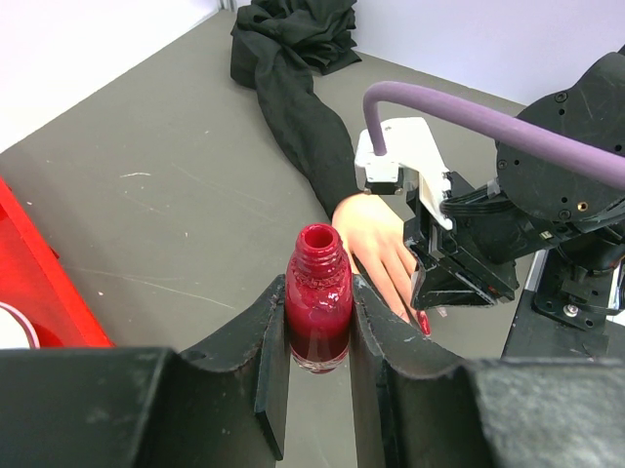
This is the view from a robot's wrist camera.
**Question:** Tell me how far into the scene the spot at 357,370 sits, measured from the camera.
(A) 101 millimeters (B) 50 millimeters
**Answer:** (A)

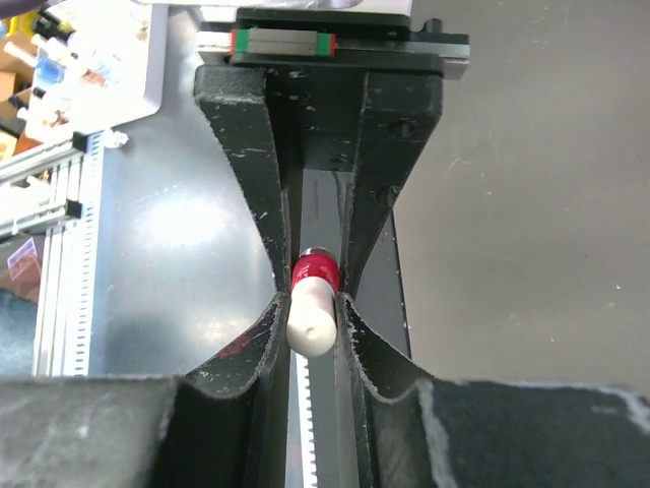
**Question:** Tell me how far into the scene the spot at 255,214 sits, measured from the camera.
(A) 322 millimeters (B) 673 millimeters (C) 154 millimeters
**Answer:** (C)

